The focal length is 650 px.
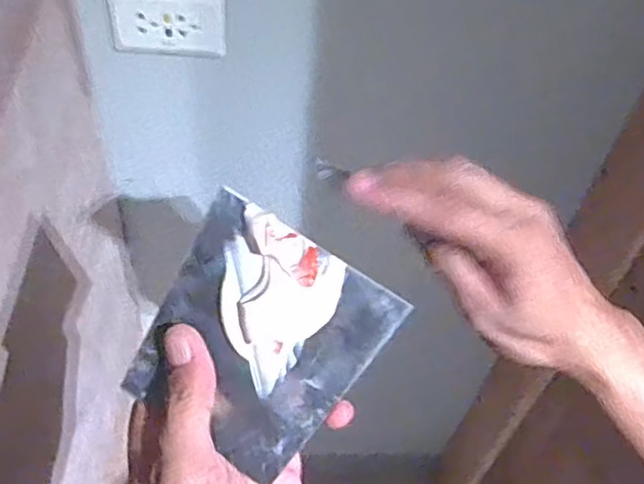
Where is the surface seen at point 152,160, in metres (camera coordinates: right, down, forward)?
(-0.218, -0.104, 0.837)

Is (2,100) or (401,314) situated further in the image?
(2,100)

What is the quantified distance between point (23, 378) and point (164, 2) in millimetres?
393

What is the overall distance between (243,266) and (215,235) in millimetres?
19

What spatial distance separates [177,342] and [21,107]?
35.1cm

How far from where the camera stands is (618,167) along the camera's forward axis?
829mm

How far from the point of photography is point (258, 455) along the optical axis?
0.911ft

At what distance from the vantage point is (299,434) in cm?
27.6

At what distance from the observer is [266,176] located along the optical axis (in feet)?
2.812

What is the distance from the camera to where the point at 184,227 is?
2.938ft

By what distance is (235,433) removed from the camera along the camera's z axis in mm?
280

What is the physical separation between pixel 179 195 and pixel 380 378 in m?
0.829

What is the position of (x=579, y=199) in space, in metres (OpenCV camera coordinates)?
(0.354, -0.058, 0.898)

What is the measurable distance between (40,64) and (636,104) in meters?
0.664

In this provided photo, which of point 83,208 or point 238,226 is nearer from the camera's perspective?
point 238,226

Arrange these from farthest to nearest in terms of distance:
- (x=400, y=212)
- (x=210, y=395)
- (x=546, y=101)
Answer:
1. (x=546, y=101)
2. (x=400, y=212)
3. (x=210, y=395)

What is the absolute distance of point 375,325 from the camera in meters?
0.278

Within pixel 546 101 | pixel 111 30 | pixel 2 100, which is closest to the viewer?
pixel 2 100

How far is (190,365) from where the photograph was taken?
0.272 m

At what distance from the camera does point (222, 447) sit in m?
0.278

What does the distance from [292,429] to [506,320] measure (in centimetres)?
14.3

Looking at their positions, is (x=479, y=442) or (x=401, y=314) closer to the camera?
(x=401, y=314)

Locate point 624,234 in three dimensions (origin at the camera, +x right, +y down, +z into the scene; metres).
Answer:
(0.373, -0.009, 0.806)
